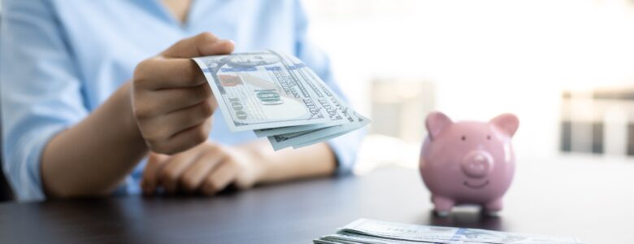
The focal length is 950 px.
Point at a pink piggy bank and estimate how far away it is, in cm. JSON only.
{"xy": [468, 161], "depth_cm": 80.8}
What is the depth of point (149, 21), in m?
1.155
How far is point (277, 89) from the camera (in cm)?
78.7
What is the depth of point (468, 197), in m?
0.821
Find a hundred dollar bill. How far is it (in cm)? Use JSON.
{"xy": [276, 99], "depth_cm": 77.1}
